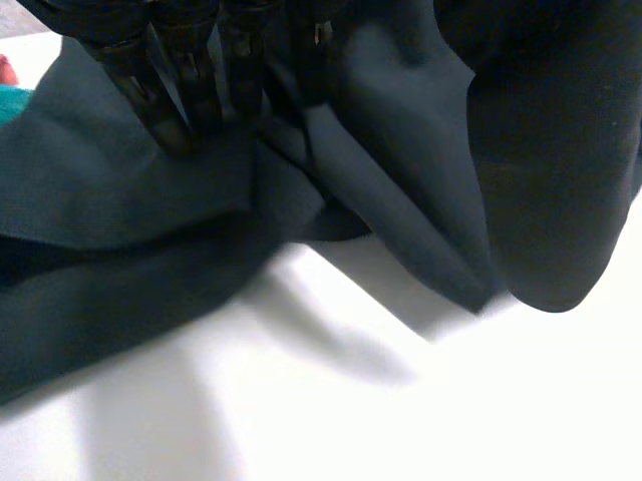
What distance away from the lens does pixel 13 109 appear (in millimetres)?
286
